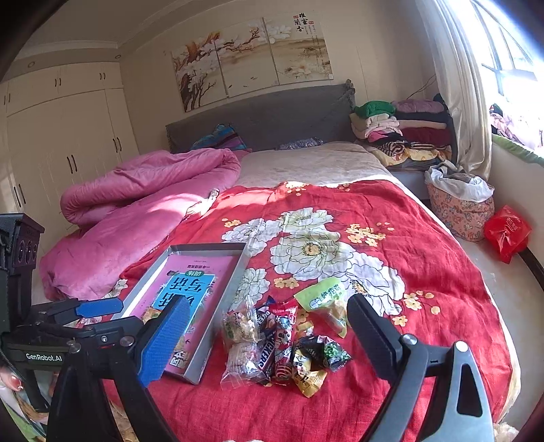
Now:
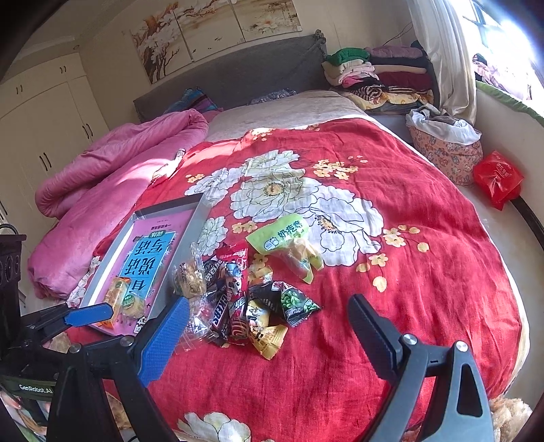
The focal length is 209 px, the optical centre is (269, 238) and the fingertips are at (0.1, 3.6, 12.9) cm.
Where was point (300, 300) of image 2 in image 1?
[339, 351]
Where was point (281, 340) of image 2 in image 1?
[321, 382]
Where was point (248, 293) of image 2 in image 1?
[294, 343]
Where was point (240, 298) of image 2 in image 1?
[288, 346]
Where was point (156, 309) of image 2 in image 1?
[202, 347]
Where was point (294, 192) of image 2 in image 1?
[330, 255]
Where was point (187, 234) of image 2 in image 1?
[231, 281]
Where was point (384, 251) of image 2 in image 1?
[404, 313]
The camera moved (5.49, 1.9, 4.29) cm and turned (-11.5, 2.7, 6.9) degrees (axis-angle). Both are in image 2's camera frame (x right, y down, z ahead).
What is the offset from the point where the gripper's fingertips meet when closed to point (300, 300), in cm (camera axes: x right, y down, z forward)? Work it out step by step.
Match in image 1: (339, 351)
Lens distortion: too large to triangulate
Estimated depth ~ 19.7 cm
Right of the camera ~ 3.1 cm
Down from the camera ~ 6.1 cm
From the fingertips = (right, down, depth) - fingertips = (3.1, 6.1, 19.7) - (0.1, 3.6, 12.9) = (3.0, 2.5, 6.8) cm
If I closed now, would that point be between the fingertips? no
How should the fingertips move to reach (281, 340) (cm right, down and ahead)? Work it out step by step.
Match in image 1: (321, 382)
Lens distortion: too large to triangulate
Estimated depth ~ 17.8 cm
Right of the camera ~ 1.1 cm
Down from the camera ~ 9.6 cm
From the fingertips = (right, down, depth) - fingertips = (1.1, 9.6, 17.8) - (0.1, 3.6, 12.9) = (1.0, 6.0, 4.9) cm
If I closed now, would that point be between the fingertips? no
